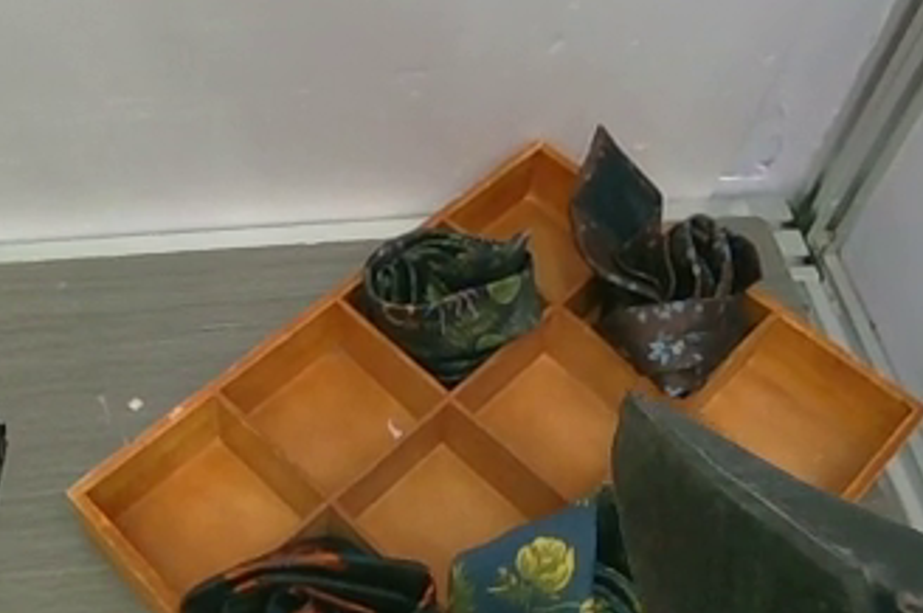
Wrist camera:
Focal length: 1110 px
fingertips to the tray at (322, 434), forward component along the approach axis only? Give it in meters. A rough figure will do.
0.24 m from the fingertips.
